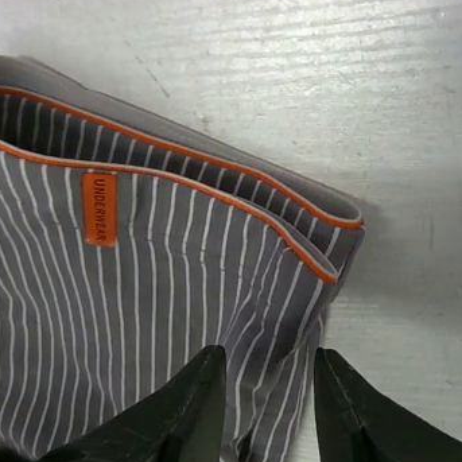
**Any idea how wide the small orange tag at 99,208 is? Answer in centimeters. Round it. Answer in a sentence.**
The small orange tag at 99,208 is approximately 1 centimeter in width.

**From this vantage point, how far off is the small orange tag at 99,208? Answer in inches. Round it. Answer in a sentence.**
The small orange tag at 99,208 sits 7 inches from the camera.

